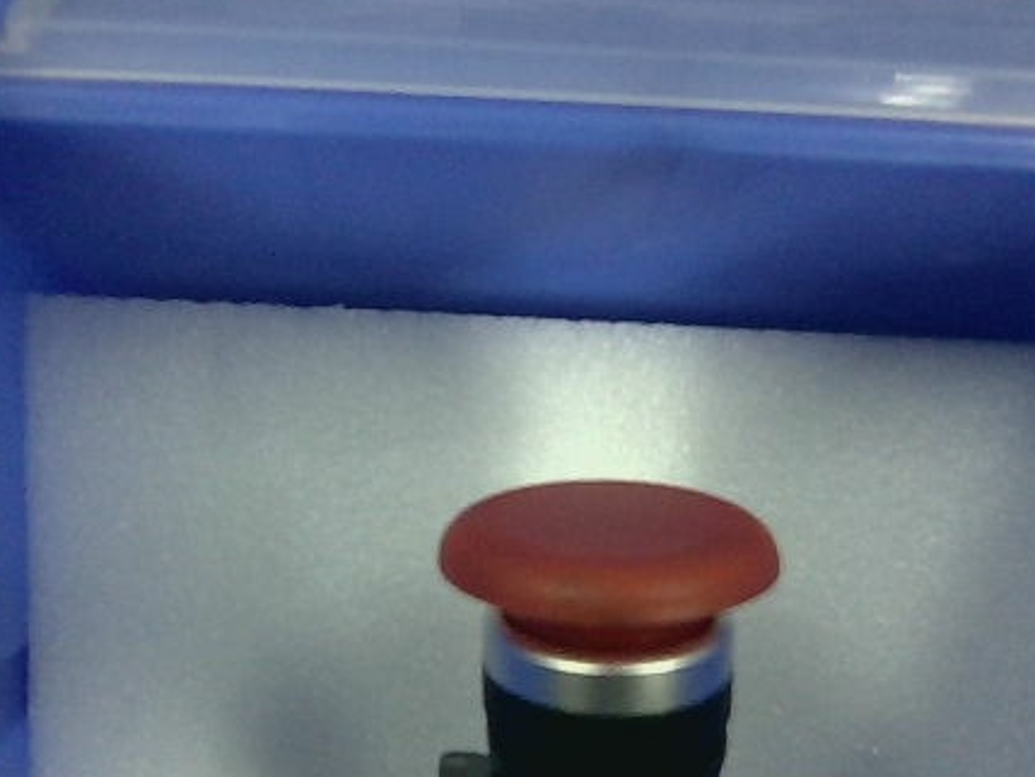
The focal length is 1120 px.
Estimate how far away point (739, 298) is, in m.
0.164
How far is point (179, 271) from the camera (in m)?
0.160
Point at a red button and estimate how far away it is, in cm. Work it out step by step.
Position in the image: (594, 565)
Opposite edges: (442, 568), (778, 568)
Size in the image = 778 - 442 = 336 px
Physical size ~ 4.1 cm
Depth = focal length * physical size / size in the image = 1120 * 4.1 / 336 = 13.7 cm
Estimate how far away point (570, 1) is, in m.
0.139
